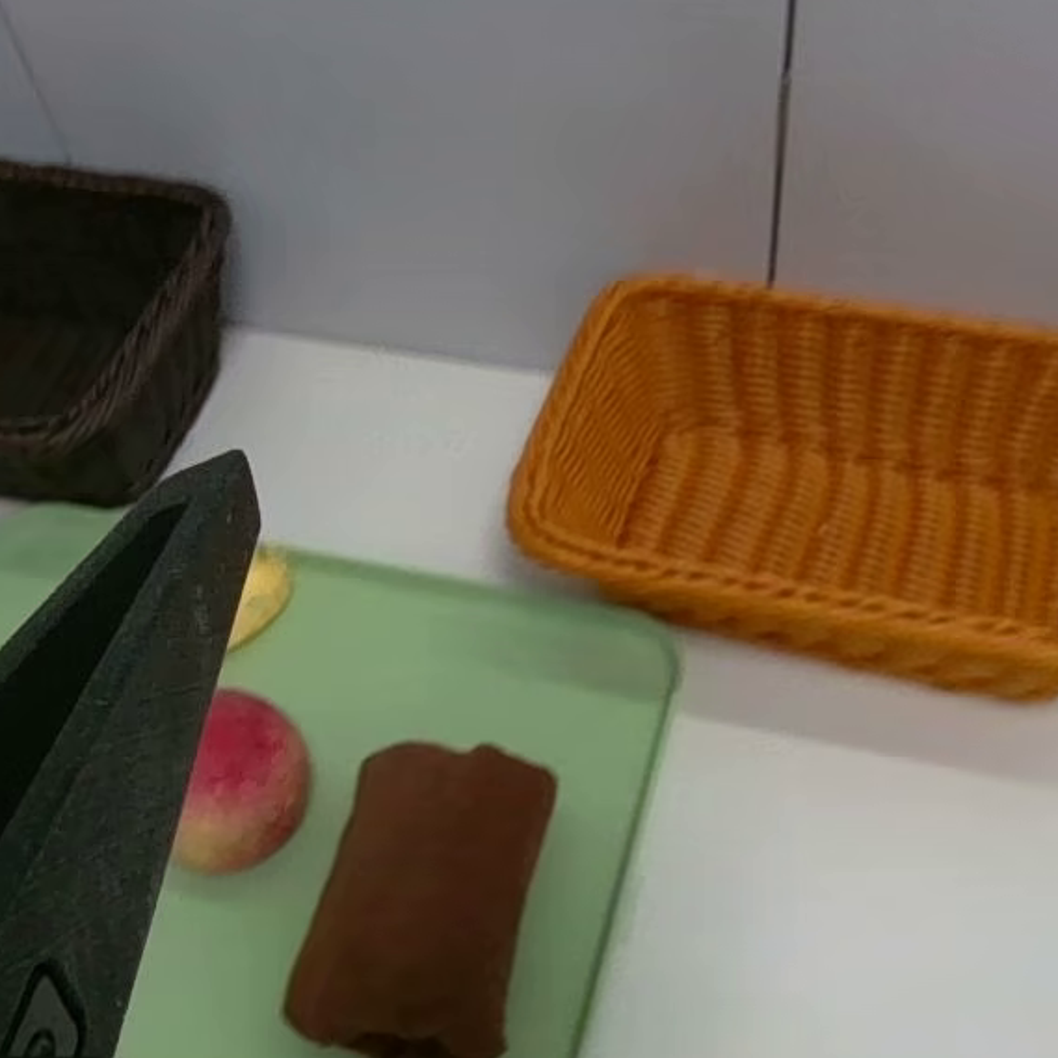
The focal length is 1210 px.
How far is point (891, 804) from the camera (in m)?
0.533
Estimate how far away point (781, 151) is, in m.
0.553
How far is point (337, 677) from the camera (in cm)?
58.5
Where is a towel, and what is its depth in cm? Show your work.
Location: (423, 895)
Endpoints: (327, 883), (519, 921)
Span in pixels = √((519 − 327)² + (921 − 883)²) = 196 px
Real span ≈ 7.5 cm
Distance from the camera = focal length × real span ÷ span in pixels = 1210 × 7.5 ÷ 196 = 46.3 cm
